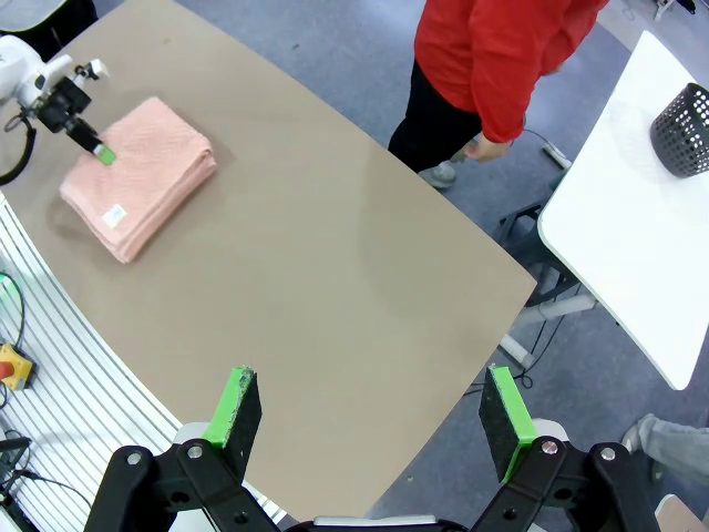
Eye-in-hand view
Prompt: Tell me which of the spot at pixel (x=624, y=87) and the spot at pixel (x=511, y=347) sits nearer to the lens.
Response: the spot at pixel (x=624, y=87)

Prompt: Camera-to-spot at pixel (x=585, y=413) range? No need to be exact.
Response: 1610 mm

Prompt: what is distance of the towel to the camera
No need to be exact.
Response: 589 mm

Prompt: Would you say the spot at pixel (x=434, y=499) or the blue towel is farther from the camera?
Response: blue towel not visible

